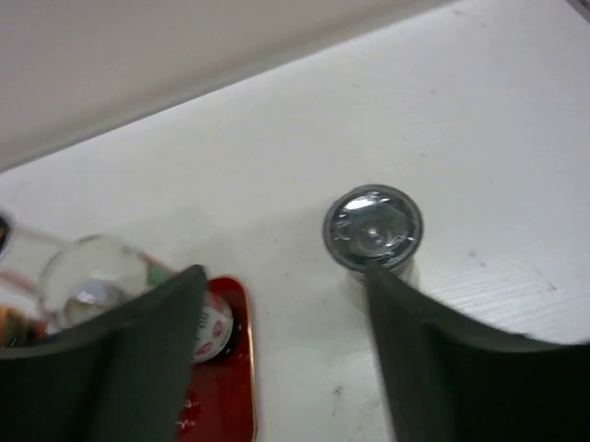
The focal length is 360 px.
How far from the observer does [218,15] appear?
0.468m

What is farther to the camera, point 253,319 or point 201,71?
point 201,71

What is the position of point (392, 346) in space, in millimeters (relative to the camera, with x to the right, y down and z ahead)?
(28, 35, 104)

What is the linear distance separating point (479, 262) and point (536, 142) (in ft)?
0.479

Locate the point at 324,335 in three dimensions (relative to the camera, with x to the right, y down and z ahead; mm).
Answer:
(26, 103, 335)

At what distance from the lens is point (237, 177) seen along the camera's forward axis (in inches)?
17.60

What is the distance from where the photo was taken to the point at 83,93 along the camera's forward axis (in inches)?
21.01

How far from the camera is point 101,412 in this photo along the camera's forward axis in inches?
2.69

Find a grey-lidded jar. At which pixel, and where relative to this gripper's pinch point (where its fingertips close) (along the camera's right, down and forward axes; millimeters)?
[373, 228], offset (54, -16, 79)

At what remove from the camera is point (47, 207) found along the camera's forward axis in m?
0.519

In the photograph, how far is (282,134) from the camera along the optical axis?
459 millimetres

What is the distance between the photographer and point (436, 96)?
42.2 cm

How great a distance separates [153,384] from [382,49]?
49.8cm

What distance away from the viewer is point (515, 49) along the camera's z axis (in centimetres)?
42.2

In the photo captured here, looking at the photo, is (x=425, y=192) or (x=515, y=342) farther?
(x=425, y=192)

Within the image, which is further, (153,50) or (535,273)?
(153,50)

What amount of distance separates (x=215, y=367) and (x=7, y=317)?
176 millimetres

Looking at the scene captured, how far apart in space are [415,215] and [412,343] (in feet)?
0.499
